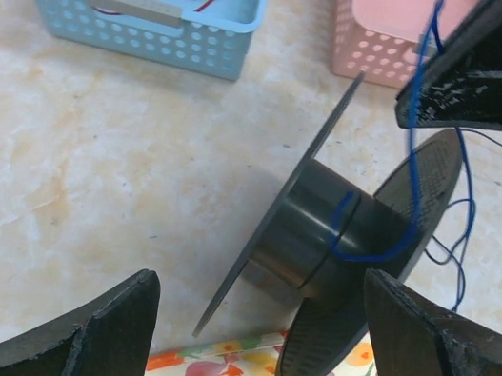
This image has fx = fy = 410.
The fingertips would draw even with the spool near (317, 239) after a forward move of 65 millimetres.
With respect to the fingers, the hub near (360, 249) is located on the right.
Looking down the gripper's axis, the fingertips are behind the hub near (360, 249) by 61 millimetres.
Aligning the TCP with the spool near (317, 239) requires a shift to the right.
